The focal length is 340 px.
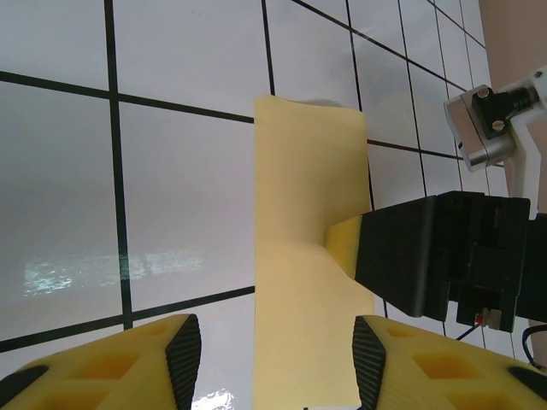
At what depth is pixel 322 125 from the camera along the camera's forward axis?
25.0cm

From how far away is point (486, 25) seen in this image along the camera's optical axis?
1.986 ft

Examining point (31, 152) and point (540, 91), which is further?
point (540, 91)

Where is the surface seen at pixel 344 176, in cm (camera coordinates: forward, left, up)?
(25.9, -5.6, 2.4)

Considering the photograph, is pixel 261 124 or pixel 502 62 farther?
pixel 502 62

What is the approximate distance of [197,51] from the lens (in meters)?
0.19

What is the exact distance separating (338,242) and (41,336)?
0.501 ft

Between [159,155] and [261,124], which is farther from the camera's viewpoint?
[261,124]

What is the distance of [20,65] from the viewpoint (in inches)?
5.18

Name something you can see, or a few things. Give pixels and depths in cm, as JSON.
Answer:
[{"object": "paper", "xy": [307, 256], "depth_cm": 22.2}]

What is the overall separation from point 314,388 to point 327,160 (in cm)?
15.3

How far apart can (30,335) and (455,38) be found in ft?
1.84

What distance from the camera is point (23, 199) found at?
0.416 ft

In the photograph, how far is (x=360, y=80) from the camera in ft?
0.95

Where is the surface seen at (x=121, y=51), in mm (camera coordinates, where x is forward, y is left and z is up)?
(159, 71, 74)

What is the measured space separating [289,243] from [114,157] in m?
0.11

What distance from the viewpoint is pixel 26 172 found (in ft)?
0.42

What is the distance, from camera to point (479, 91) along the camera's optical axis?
18.1 cm
